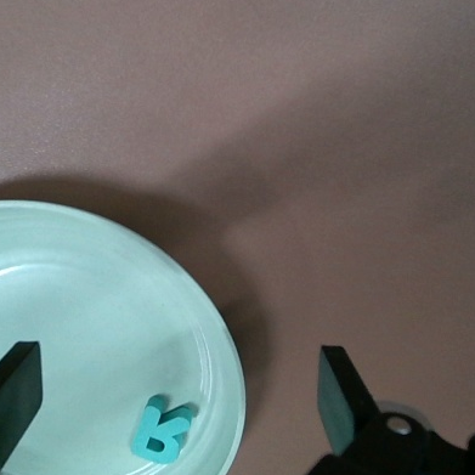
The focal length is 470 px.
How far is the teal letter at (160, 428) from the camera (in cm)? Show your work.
Physical size ≈ 2.5 cm
Opposite edges: (140, 421), (184, 438)
Size in pixels = √((184 − 140)² + (438 − 421)²) = 47 px
Depth = focal length × physical size / size in pixels = 470 × 2.5 / 47 = 25.0 cm
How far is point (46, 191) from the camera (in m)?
0.224
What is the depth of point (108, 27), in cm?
20.3
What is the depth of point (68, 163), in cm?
22.0
